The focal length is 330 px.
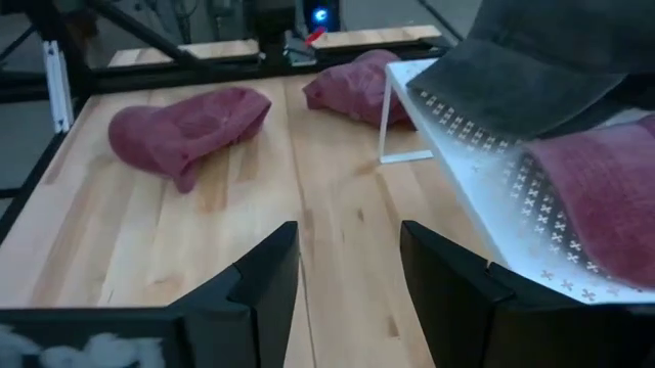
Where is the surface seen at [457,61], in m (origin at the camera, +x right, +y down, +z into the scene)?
(0.117, -0.105, 0.292)

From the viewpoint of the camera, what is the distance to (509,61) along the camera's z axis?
273 millimetres

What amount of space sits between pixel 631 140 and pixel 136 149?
53.8 cm

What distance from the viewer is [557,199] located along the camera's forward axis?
23.7cm

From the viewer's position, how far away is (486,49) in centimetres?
28.6

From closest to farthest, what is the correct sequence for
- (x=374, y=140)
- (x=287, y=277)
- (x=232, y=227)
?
(x=287, y=277) → (x=232, y=227) → (x=374, y=140)

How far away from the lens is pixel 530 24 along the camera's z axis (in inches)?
10.83

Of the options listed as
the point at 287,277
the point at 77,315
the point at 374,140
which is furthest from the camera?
the point at 374,140

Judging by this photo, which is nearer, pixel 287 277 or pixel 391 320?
pixel 287 277

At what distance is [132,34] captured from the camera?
56.9cm

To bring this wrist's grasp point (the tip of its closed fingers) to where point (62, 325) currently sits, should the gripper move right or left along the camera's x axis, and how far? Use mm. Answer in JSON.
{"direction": "left", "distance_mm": 38}

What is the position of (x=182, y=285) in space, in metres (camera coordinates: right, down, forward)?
(-0.157, 0.116, 0.367)

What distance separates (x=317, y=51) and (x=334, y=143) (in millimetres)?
268

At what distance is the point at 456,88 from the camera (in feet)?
0.912

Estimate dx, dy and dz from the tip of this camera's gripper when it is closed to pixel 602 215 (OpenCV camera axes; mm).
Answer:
(150, 1, 81)

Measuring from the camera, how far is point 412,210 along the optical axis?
433mm

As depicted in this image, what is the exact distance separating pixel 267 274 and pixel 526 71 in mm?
287

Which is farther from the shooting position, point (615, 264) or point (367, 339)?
point (367, 339)

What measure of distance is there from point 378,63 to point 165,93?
16.02 inches

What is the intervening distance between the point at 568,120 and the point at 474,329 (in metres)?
0.270

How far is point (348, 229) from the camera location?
415 mm

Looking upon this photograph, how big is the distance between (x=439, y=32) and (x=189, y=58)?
55.0 centimetres

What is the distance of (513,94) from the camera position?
0.873 feet

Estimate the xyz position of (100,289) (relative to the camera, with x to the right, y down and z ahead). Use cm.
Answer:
(-24.8, 12.0, 36.4)

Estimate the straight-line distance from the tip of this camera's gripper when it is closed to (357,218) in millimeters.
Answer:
320

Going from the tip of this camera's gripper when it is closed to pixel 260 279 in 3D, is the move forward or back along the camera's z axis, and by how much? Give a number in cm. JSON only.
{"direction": "back", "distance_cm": 4.2}

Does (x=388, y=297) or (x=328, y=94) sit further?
(x=328, y=94)
